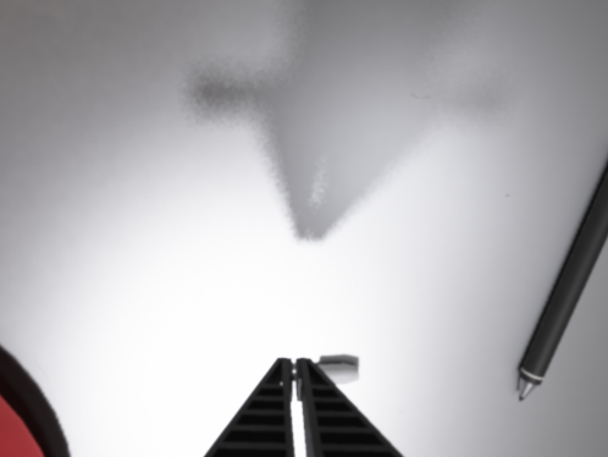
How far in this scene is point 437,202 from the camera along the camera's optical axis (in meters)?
0.23

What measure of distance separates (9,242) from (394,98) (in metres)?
0.20

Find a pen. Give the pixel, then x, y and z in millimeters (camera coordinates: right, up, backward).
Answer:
(581,262), at (134, -17, -232)

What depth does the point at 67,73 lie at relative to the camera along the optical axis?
21.0 cm

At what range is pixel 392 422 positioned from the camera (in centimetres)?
25.7

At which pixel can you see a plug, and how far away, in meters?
(341,373), 0.238 meters

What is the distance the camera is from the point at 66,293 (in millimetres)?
231

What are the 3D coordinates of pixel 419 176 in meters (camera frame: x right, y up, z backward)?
(0.056, 0.025, -0.229)

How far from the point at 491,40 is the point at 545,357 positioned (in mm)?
157

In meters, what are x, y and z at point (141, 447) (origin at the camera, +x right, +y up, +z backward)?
(-0.094, -0.126, -0.252)

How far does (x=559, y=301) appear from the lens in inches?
9.34

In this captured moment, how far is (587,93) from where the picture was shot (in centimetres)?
22.5

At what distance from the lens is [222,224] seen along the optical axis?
0.23 m

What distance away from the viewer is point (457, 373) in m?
0.25
